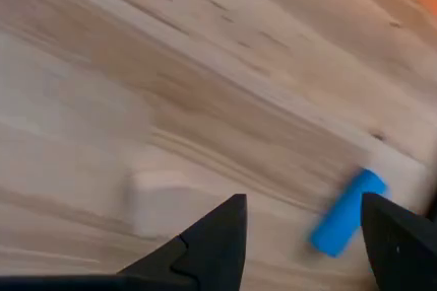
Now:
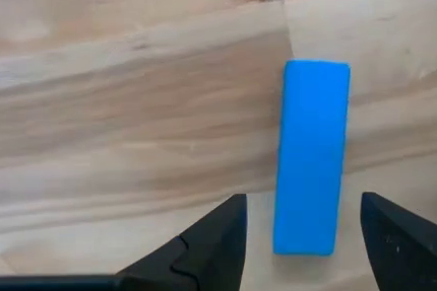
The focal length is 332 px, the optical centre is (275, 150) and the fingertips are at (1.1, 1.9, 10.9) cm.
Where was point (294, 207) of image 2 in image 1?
[333, 230]
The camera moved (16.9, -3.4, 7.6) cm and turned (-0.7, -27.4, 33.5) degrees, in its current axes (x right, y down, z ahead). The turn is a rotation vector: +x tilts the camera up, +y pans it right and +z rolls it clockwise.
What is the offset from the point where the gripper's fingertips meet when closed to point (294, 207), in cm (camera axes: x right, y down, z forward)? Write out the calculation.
Same point in image 1: (333, 230)
Lens distortion: small
Without the rotation = (333, 230) rotated by (0.7, 27.4, -33.5) degrees = (565, 135)
Shift in x = 565 - 294 = 271 px
Pixels from centre = 565 - 275 = 290 px
Depth = (focal length * move right - pixels from centre * move ahead) / shift = (332 * 16.9 - 290 * 7.6) / 271 = (5610.8 - 2204) / 271 = 3406.8 / 271 = 12.6 cm
Right of the camera = (x - centre x) * depth / focal length = (294 - 275) * 12.6 / 332 = 0.7 cm
Down from the camera = (y - centre y) * depth / focal length = (207 - 150) * 12.6 / 332 = 2.2 cm
Offset = (right, down, depth) - fingertips = (0.7, 2.2, 12.6) - (1.1, 1.9, 10.9) = (-0.4, 0.3, 1.7) cm
Between the fingers? maybe
